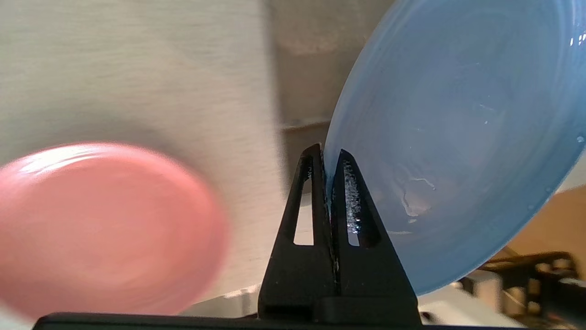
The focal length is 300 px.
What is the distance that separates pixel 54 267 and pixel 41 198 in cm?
6.7

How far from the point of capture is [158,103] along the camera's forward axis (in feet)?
0.855

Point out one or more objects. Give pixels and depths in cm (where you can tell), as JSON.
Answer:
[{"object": "grey-blue plate", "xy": [458, 137]}, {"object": "salmon-pink plate", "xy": [100, 229], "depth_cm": 27.4}]

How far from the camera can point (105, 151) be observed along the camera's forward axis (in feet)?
0.814

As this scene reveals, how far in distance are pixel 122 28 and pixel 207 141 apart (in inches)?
4.46

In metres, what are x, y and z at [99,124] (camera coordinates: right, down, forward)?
(-0.158, -0.036, 0.239)

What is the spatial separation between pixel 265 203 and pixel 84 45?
21.4 cm

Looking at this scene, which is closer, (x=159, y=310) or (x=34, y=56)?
(x=34, y=56)

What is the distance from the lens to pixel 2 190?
0.228 meters

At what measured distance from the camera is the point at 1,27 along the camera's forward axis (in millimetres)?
198

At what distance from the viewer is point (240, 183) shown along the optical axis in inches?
12.39

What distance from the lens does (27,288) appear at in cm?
25.2

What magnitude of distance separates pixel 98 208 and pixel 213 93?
14.8 centimetres

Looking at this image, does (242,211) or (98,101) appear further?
(242,211)

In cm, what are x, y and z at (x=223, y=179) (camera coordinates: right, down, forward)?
(-7.4, 1.1, 30.7)

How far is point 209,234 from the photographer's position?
0.315 m

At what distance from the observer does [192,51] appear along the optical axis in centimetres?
25.5
